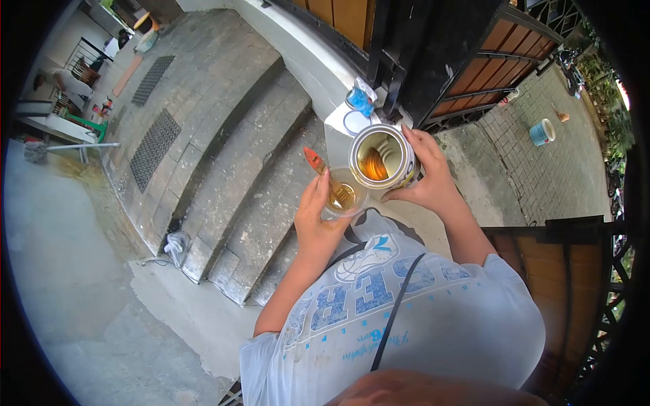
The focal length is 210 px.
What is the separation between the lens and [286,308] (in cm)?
35.2

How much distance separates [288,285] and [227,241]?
1.009 metres

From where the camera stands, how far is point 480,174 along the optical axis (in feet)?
5.478

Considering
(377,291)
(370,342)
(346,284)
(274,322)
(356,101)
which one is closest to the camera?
(370,342)

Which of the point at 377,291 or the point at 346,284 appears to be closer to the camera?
the point at 377,291

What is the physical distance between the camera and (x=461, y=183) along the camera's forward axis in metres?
1.605

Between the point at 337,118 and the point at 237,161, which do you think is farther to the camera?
the point at 237,161

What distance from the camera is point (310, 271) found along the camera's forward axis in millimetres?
345

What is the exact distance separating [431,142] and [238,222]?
1.199 m

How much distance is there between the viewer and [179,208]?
1034mm

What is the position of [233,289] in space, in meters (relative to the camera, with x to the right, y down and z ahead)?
(-0.589, 0.609, 1.187)

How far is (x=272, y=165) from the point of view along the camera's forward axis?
123.9cm

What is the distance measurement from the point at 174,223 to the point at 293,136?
93.3 cm

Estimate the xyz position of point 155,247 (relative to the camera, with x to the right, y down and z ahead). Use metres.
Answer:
(-1.086, 0.327, 0.993)

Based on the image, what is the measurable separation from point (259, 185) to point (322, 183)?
3.265 ft

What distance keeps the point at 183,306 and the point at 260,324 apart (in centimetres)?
79.2

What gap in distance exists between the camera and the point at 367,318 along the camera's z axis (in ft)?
0.660

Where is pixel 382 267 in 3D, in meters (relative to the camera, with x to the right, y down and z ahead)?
(0.087, 0.103, 0.283)

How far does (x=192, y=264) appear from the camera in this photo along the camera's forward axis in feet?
3.543

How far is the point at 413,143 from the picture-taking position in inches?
11.37

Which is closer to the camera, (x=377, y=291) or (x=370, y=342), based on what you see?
(x=370, y=342)

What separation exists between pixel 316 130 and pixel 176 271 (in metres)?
1.275

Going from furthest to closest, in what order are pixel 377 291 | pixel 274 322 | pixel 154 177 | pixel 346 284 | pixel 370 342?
pixel 154 177 → pixel 274 322 → pixel 346 284 → pixel 377 291 → pixel 370 342
